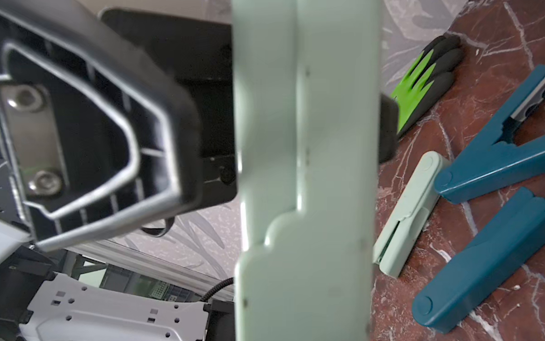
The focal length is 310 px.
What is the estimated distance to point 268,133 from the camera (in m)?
0.066

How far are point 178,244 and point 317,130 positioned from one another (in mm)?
757

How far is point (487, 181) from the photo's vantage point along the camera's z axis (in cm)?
26.5

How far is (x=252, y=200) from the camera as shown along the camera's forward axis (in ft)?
0.219

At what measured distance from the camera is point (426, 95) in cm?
40.5

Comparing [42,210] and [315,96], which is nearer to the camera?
[315,96]

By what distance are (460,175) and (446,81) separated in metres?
0.159

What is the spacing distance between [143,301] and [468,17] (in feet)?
1.870

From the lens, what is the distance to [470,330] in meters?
0.240

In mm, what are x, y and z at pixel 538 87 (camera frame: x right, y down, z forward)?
(243, -70, 262)

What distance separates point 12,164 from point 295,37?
81 millimetres

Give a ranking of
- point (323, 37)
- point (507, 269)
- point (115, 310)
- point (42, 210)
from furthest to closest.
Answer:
point (115, 310) → point (507, 269) → point (42, 210) → point (323, 37)

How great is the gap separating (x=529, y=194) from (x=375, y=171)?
0.793 feet

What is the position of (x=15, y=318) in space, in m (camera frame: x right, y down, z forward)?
(-0.269, 0.148, 0.342)

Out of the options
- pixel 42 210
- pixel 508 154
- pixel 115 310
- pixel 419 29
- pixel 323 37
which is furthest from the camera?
pixel 419 29

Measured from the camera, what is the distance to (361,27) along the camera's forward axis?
0.204 feet

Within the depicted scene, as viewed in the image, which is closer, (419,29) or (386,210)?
(386,210)

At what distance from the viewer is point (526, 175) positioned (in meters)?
0.245

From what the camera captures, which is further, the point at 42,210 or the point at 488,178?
the point at 488,178

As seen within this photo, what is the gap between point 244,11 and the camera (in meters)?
0.064

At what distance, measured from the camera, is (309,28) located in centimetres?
6.3

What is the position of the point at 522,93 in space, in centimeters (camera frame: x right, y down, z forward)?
(23.5, -6.7, 27.0)

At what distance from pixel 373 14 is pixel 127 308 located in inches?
16.72
